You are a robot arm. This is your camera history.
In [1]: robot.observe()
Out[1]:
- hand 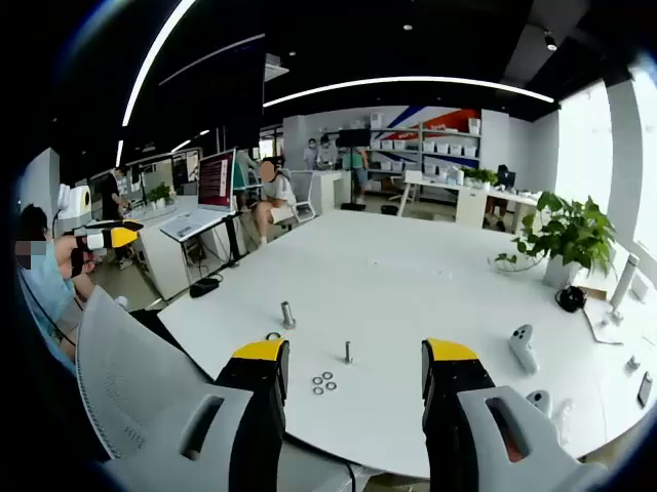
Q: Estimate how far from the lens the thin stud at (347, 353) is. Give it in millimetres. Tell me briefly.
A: Maybe 372 mm.
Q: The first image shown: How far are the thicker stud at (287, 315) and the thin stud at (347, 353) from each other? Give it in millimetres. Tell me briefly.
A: ~163 mm
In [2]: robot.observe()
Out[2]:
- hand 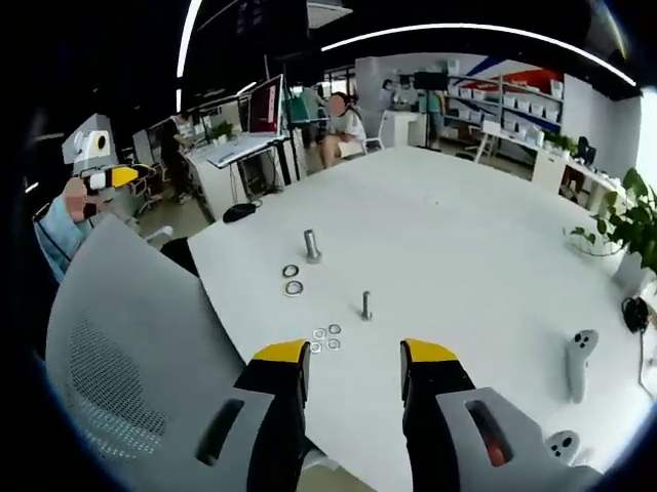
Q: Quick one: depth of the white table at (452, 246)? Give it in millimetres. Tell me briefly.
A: 425 mm.
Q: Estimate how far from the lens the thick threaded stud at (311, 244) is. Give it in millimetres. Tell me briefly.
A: 401 mm, roughly.
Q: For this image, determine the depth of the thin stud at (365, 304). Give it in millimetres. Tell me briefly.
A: 293 mm, roughly.
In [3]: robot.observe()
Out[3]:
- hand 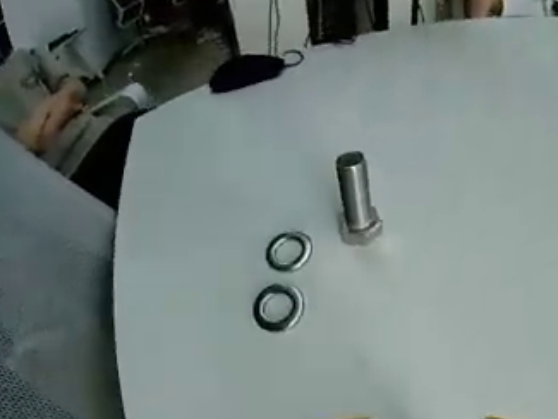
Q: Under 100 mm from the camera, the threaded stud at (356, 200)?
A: Nope
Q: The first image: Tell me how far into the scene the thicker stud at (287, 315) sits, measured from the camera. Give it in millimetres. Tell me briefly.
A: About 458 mm.
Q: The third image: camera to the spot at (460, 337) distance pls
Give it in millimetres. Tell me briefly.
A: Around 190 mm.
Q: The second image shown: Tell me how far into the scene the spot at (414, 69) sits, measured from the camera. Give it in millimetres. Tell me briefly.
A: About 3729 mm.
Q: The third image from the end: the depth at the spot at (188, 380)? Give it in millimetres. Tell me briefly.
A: Approximately 279 mm.
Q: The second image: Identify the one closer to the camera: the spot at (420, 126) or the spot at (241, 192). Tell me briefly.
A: Going with the spot at (241, 192).
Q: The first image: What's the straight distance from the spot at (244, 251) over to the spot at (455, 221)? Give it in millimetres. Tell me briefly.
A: Best guess: 2799 mm.
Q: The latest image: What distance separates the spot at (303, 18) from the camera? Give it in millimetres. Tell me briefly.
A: About 1877 mm.
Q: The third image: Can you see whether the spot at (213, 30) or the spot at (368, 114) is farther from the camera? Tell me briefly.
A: the spot at (213, 30)
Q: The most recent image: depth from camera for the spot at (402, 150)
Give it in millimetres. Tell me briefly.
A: About 326 mm.
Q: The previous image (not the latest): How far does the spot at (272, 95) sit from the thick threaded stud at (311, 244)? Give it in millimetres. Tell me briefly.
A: Around 639 mm.
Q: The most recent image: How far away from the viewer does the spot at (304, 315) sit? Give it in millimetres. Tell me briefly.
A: Around 236 mm.
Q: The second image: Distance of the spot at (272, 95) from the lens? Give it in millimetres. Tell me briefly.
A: 636 mm or so.
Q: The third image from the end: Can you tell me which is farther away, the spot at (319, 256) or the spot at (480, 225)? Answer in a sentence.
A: The spot at (480, 225) is further away.
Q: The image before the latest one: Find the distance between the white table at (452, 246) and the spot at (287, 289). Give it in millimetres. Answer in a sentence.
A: That's roughly 345 mm.
